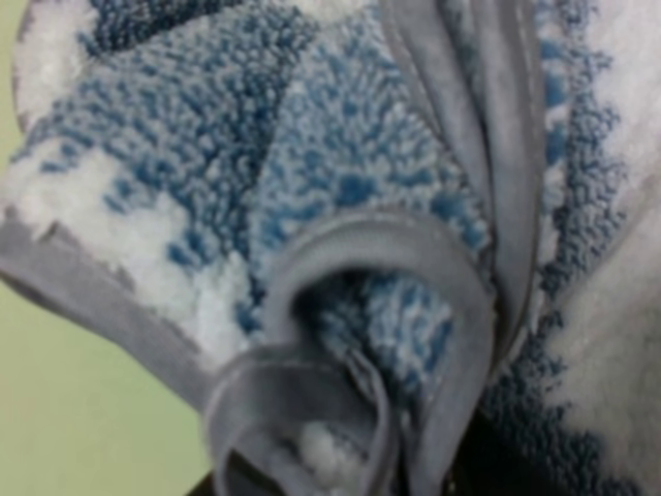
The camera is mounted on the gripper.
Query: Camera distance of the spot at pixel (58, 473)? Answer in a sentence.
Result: The camera is 21.0 cm from the spot at pixel (58, 473).
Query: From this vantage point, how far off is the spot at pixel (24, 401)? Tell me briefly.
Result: About 21.0 cm.
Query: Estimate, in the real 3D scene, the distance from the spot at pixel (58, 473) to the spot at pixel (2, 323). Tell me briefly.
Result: Roughly 5.3 cm.
